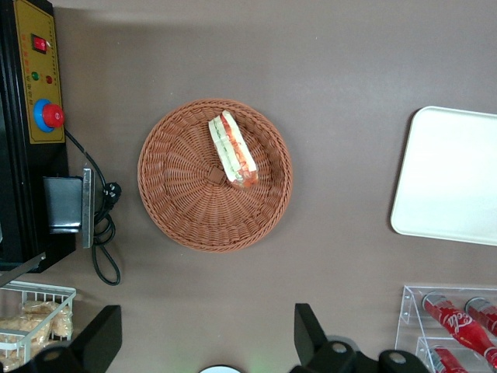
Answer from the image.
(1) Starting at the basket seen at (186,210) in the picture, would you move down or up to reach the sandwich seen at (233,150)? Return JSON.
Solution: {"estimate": "up"}
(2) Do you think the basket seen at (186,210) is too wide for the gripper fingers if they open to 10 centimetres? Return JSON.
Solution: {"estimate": true}
